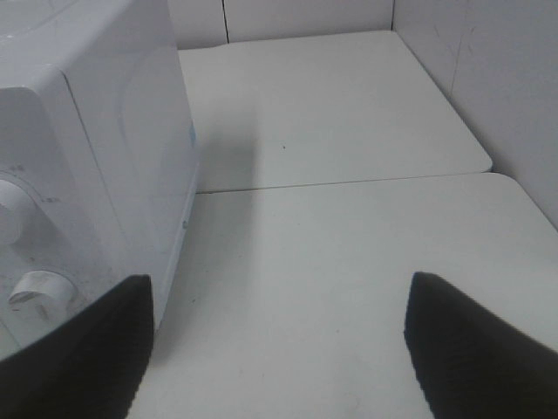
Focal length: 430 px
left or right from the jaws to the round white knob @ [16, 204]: left
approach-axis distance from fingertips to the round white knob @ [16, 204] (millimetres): 127
